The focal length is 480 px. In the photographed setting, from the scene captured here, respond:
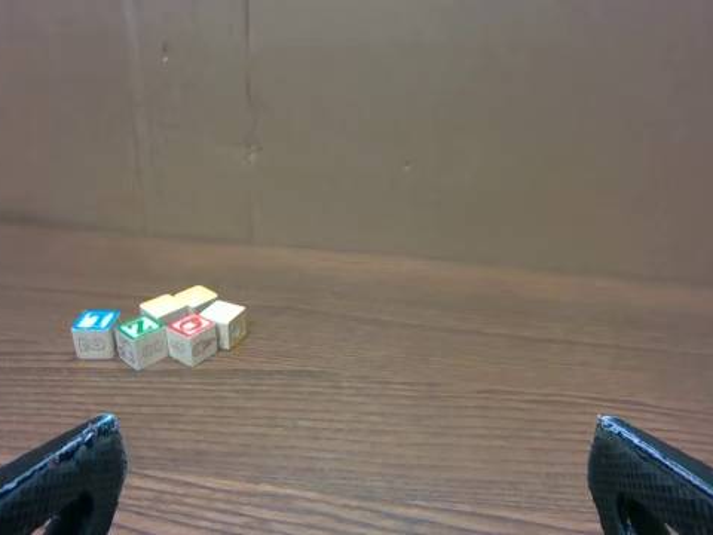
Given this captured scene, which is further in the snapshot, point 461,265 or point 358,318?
point 461,265

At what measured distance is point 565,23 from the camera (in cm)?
50.3

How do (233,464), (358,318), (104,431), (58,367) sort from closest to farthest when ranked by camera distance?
(104,431) → (233,464) → (58,367) → (358,318)

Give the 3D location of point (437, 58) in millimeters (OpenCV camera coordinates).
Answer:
(89, -230, 530)

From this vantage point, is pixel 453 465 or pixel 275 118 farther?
pixel 275 118

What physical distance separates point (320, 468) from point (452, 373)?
0.15 meters

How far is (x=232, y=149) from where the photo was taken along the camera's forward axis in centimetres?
59.4

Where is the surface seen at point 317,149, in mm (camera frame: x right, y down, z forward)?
(-48, -143, 584)

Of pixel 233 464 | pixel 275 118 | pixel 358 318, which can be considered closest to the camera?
pixel 233 464

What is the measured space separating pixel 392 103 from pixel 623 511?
524 millimetres

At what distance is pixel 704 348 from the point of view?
1.546 feet

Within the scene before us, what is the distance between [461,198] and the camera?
0.59 metres

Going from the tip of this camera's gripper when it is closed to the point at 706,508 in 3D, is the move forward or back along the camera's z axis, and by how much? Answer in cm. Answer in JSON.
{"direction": "back", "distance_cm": 3.0}

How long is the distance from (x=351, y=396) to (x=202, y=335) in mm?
135

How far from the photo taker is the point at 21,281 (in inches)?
20.27

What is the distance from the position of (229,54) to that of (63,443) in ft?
1.81

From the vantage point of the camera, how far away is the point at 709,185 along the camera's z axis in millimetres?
558

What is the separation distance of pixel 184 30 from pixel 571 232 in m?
0.52

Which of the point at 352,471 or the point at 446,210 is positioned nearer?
the point at 352,471

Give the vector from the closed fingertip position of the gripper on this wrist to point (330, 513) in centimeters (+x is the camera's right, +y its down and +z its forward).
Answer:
(-1.5, 11.3, 19.3)

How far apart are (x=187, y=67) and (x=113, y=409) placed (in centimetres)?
39.5

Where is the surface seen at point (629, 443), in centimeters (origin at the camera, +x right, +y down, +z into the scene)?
(4.6, 3.0, 8.2)

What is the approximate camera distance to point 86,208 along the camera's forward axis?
65.0cm

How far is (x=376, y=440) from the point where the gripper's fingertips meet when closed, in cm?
26.3

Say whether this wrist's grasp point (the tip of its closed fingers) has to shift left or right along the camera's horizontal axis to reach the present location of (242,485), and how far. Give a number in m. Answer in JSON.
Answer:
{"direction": "left", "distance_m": 0.071}

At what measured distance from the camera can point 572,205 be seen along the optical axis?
0.58 m

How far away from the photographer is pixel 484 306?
526 mm
